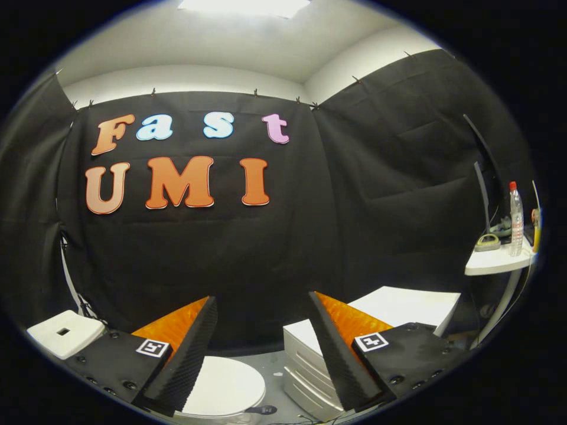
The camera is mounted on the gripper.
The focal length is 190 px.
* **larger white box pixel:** (409,307)
